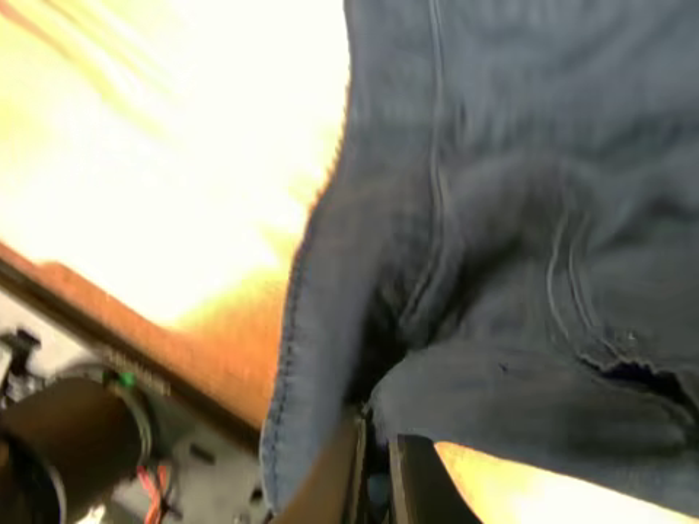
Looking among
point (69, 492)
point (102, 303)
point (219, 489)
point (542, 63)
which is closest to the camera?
point (69, 492)

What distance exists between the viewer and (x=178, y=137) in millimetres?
251

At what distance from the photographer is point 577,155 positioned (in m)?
0.22

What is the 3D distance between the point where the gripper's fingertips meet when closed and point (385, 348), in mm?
137

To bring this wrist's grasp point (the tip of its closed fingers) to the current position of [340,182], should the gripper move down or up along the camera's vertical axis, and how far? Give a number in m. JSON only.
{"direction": "up", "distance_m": 0.074}

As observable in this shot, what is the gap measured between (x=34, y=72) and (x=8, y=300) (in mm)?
122

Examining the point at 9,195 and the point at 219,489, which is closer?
the point at 219,489

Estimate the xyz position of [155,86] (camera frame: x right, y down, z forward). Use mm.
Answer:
(-99, -90, 249)

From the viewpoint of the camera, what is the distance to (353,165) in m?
0.24

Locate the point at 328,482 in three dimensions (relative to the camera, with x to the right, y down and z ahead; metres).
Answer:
(-0.003, 0.030, 0.065)

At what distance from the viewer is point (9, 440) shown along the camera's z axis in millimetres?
176

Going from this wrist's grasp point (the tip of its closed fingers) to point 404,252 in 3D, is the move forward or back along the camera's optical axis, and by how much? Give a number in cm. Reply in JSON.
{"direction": "forward", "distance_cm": 13.9}

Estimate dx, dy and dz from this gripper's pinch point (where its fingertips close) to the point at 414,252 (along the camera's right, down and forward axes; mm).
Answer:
(26, -39, 139)

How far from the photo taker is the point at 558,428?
0.733 ft

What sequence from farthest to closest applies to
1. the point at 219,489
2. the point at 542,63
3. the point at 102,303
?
the point at 102,303 → the point at 219,489 → the point at 542,63

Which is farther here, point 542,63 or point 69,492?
point 542,63

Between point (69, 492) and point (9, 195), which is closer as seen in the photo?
point (69, 492)

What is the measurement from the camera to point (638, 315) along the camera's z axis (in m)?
0.22

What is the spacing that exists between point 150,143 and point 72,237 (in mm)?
73

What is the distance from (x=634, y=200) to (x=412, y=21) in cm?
13.5

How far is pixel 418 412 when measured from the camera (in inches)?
8.73

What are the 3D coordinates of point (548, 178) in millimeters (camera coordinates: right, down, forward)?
(97, -41, 223)

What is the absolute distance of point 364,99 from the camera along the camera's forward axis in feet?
0.76

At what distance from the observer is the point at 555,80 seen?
0.22m

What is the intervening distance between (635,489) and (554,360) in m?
0.08

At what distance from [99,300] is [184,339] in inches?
2.15

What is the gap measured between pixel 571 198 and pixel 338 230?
0.377ft
